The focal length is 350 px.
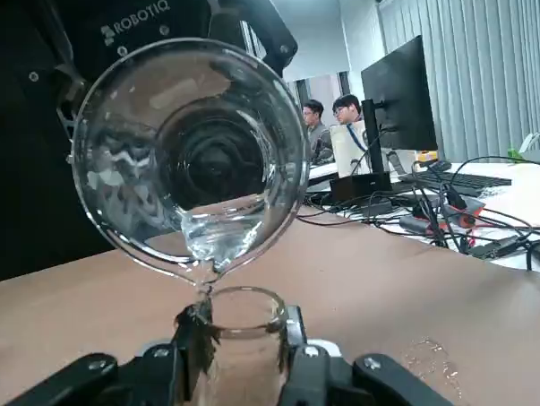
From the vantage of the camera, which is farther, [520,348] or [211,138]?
[520,348]

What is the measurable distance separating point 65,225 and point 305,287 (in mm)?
1004

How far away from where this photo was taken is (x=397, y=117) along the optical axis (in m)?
1.168

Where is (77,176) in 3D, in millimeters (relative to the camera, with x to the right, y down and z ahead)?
(-101, -14, 180)

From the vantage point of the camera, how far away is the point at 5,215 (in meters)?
1.162

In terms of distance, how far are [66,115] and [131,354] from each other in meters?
0.406

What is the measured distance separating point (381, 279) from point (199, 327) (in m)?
0.509

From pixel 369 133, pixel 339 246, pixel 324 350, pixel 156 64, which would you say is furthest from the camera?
pixel 369 133

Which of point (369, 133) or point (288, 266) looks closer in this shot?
point (288, 266)

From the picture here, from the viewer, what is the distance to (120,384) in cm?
9.5

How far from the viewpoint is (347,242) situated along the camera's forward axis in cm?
80.3

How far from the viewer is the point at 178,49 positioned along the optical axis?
182 millimetres

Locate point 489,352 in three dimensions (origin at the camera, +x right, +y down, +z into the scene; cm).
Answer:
(22.9, 15.6, 36.2)

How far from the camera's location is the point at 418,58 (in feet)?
3.165

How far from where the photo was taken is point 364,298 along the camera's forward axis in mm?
534

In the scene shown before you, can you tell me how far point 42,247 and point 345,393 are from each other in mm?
1394

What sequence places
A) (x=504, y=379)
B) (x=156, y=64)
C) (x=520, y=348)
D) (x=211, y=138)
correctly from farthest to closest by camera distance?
(x=520, y=348), (x=504, y=379), (x=211, y=138), (x=156, y=64)

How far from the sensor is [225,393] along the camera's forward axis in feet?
0.407

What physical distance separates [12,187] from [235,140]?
50.26 inches

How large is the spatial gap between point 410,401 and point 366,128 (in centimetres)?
124.8

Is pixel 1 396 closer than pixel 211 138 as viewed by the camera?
No

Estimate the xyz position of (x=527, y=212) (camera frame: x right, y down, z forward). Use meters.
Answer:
(0.519, 0.020, 0.702)

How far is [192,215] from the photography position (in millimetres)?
203
